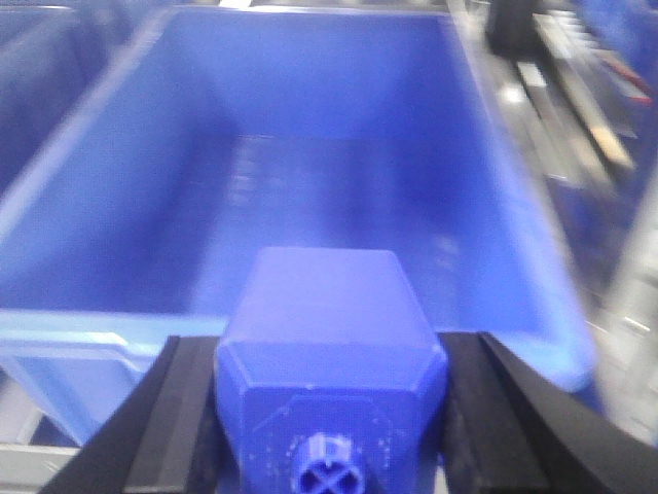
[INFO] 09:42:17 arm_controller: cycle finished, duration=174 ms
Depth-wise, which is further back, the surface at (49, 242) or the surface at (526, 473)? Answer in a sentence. Between the surface at (49, 242) and the surface at (526, 473), the more distant from the lens is the surface at (49, 242).
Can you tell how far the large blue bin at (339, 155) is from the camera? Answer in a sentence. The distance between the lens and the large blue bin at (339, 155) is 670 millimetres.
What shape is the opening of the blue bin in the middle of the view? Its opening is roughly rectangular.
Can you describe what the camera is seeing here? The camera looks down into a blue bin with nothing visible inside it, with more blue containers to the left. A blue part with black pieces on both sides is in the foreground, and there are pale rails on the right. Much of the background is blurry.
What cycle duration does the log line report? 174 ms
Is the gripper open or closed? It can't be told for sure, because the blue part in the foreground blocks the view between the black pieces.
